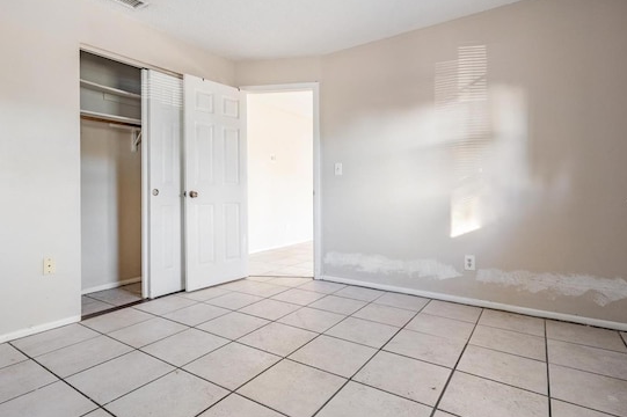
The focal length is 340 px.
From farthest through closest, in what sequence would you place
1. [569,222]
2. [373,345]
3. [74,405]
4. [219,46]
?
[219,46] → [569,222] → [373,345] → [74,405]

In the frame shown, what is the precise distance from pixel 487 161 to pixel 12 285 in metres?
3.47

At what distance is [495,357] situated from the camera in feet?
6.52

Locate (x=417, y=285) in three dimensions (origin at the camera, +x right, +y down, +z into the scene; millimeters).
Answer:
(931, 692, 3167)

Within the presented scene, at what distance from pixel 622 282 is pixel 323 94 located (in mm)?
2831

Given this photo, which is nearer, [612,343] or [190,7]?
[612,343]

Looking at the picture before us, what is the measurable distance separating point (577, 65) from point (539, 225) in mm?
1135

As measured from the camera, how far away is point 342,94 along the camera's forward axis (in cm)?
351

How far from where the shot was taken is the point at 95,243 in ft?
10.5

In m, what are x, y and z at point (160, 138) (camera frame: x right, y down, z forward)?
(-1.38, -0.63, 3.02)

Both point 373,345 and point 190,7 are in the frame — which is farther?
point 190,7

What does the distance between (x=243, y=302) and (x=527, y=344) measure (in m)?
2.02

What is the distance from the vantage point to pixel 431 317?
8.54 feet

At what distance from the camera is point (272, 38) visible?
319cm

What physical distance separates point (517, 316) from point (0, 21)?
402 centimetres

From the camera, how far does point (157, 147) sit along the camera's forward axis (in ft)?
9.82

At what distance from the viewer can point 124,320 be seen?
2.47 m

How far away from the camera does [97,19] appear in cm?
252

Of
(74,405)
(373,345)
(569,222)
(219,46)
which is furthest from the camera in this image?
(219,46)

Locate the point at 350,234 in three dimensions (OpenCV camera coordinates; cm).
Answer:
(37, 26, 353)

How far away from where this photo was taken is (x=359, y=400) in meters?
1.55

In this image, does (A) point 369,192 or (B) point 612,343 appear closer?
(B) point 612,343

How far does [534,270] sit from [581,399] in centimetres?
120
